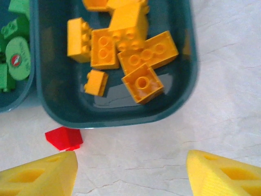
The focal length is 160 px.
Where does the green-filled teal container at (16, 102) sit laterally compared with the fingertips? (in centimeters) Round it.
Approximately 13 centimeters to the left.
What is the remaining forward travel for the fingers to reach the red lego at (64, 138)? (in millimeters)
About 87 millimeters, forward only.
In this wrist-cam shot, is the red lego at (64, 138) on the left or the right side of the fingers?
Hmm, left.
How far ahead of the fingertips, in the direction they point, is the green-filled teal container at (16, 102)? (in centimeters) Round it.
9 centimeters forward.
